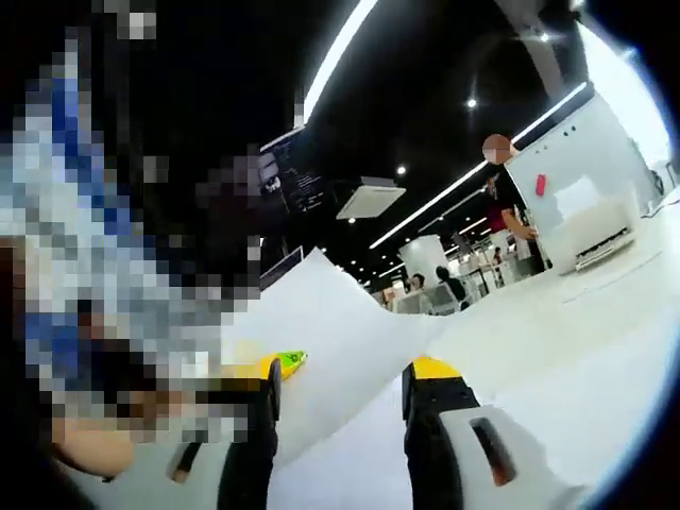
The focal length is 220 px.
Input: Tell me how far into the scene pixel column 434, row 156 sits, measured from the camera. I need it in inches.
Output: 121.9 in
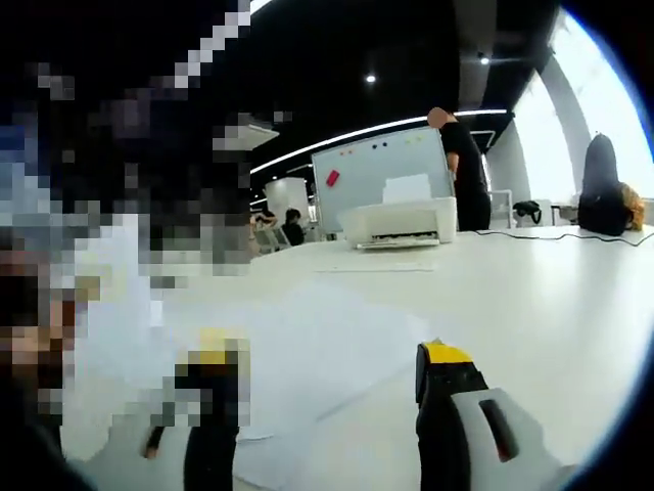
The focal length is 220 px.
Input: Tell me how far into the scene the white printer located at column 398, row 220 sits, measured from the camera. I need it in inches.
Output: 27.9 in
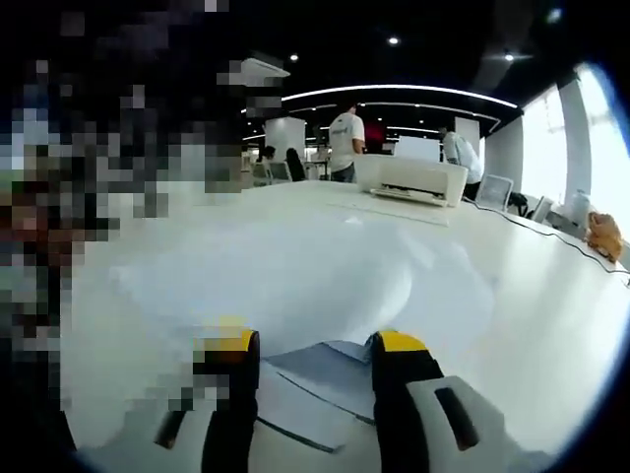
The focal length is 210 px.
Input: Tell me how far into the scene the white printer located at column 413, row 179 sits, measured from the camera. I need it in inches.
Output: 26.4 in
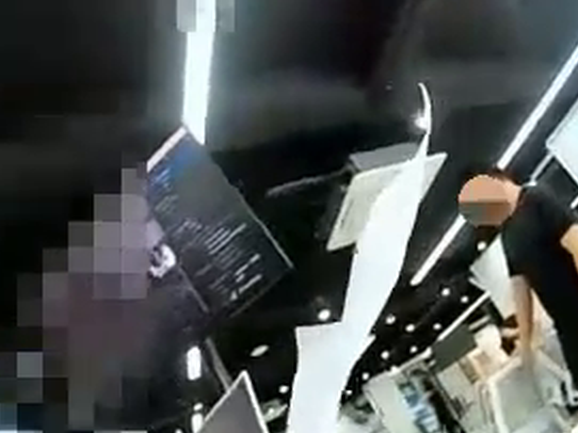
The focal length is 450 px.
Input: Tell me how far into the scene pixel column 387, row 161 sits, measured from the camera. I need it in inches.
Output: 128.5 in
